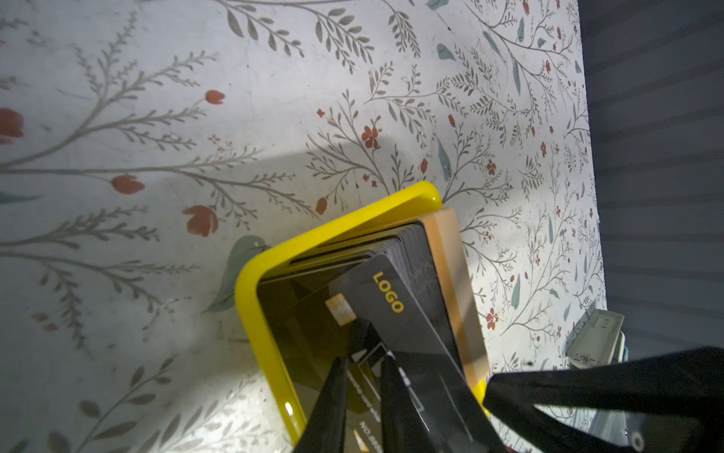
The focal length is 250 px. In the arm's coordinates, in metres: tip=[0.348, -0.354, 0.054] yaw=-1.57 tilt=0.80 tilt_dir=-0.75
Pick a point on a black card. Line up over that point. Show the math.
Black card: pixel (391, 299)
Where the gripper would land: (359, 374)
Gap right in the picture ≈ 0.005 m
Gap up in the picture ≈ 0.027 m
Picture right, in the arm's axes = (cos(yaw), sin(yaw)) = (cos(-1.57), sin(-1.57)) = (0.001, -1.000)
Picture up, in the arm's axes = (-sin(yaw), cos(yaw)) = (1.000, 0.001)
Move = gap right · picture right + gap up · picture up = 0.005 · (0.001, -1.000) + 0.027 · (1.000, 0.001) = (0.027, -0.005) m
Goal = tip + move = (0.348, -0.354) + (0.027, -0.005) = (0.375, -0.359) m
Length of the move = √(0.027² + (-0.005)²) = 0.027 m
Lined up before the move (within 0.02 m)? 0.027 ≥ 0.02, so no
